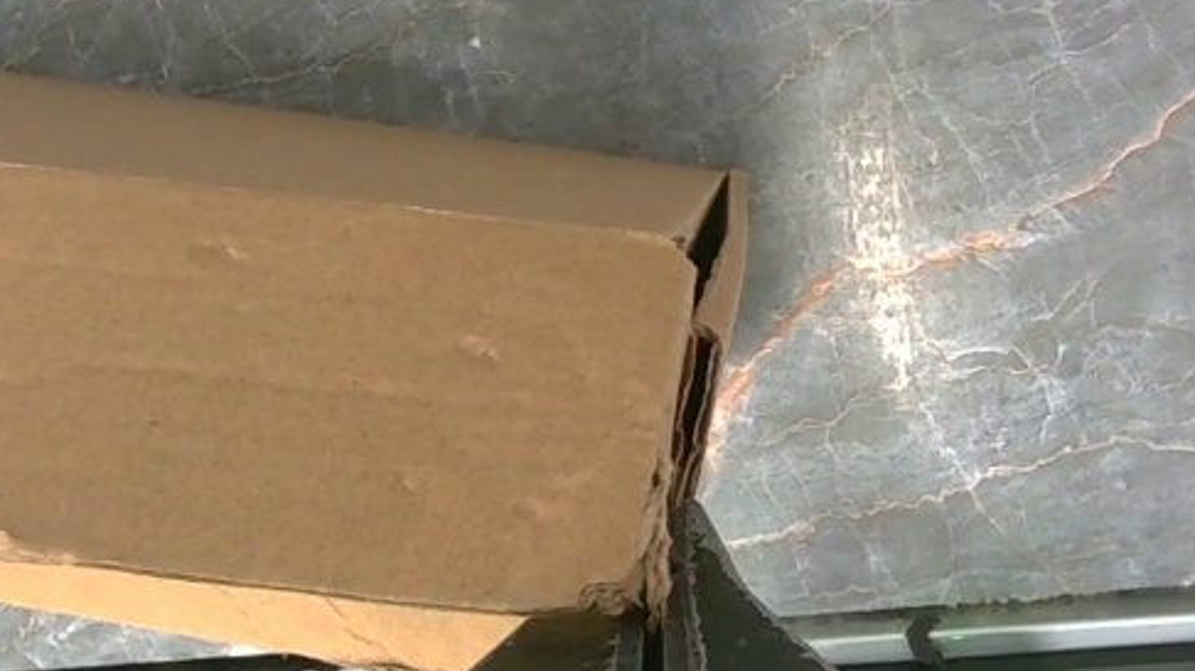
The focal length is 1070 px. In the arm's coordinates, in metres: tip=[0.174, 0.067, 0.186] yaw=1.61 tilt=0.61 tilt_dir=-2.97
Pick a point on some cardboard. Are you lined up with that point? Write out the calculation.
Cardboard: pixel (77, 318)
Spot straight below the gripper: (721, 290)
Offset right in the image ≈ -0.071 m
Offset up in the image ≈ 0.032 m (measured in the arm's xy plane; from this camera angle, the point appears below the landing spot)
Image right, in the arm's axes = (cos(yaw), sin(yaw)) = (cos(1.61), sin(1.61)) = (-0.039, 0.999)
Image up, in the arm's axes = (-sin(yaw), cos(yaw)) = (-0.999, -0.039)
Move = offset right * image right + offset up * image up = -0.071 * (-0.039, 0.999) + 0.032 * (-0.999, -0.039) = (-0.029, -0.072) m
Target = tip + move = (0.174, 0.067) + (-0.029, -0.072) = (0.145, -0.005) m
Length of the move = sqrt((-0.029)^2 + (-0.072)^2) = 0.078 m
Lined up (within 0.02 m)? 0.078 >= 0.02, so no
